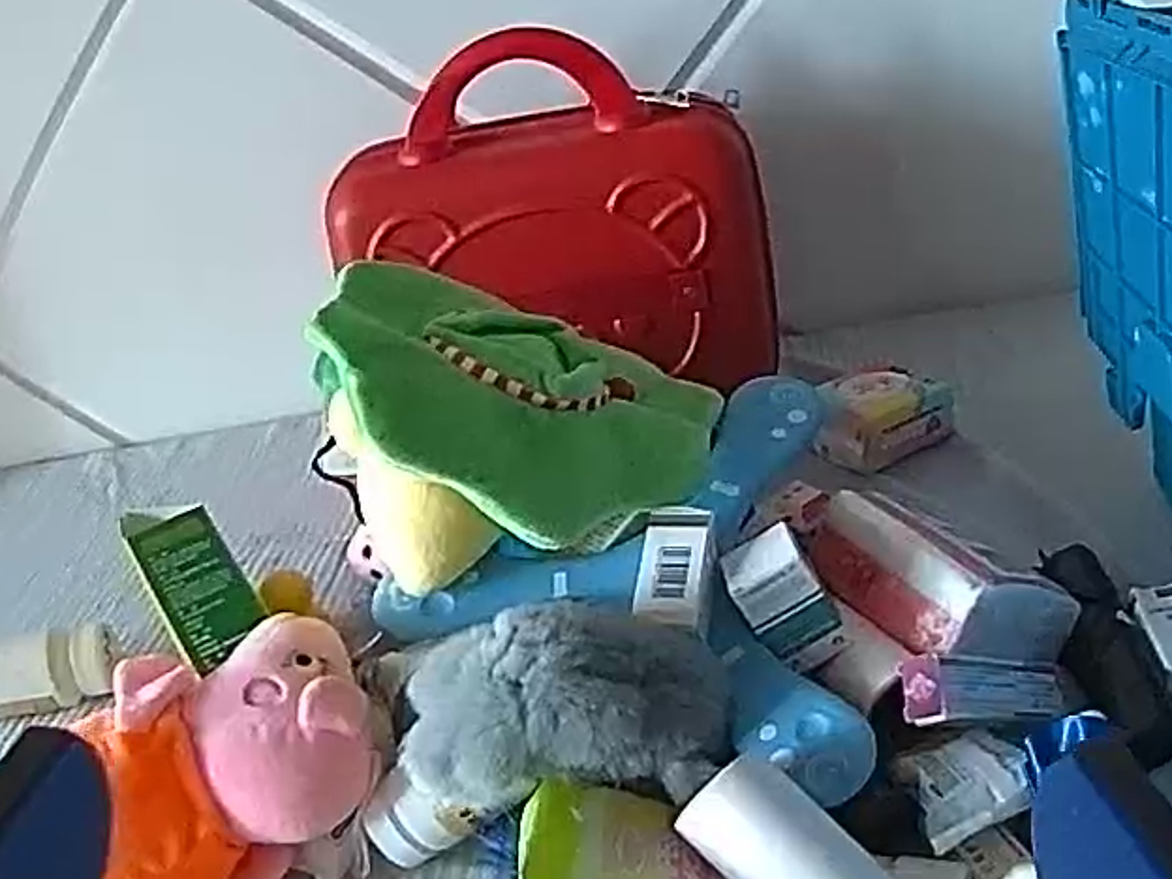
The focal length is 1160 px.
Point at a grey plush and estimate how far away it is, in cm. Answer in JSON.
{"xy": [568, 695], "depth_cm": 44.6}
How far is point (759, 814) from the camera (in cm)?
41.8
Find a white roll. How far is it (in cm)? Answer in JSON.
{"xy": [802, 864], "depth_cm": 40.5}
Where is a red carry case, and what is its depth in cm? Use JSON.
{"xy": [568, 235], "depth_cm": 74.6}
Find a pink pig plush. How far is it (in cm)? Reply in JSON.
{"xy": [267, 742], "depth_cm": 48.3}
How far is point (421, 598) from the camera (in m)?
0.568
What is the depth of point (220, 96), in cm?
89.8
